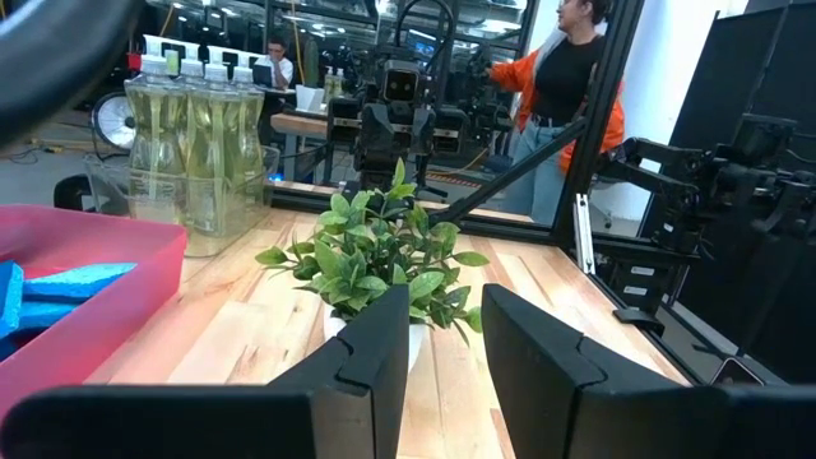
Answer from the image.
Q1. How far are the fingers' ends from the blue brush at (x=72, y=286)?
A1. 40.9cm

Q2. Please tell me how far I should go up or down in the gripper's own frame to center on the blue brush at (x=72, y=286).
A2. down by 11.5cm

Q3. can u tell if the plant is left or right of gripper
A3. left

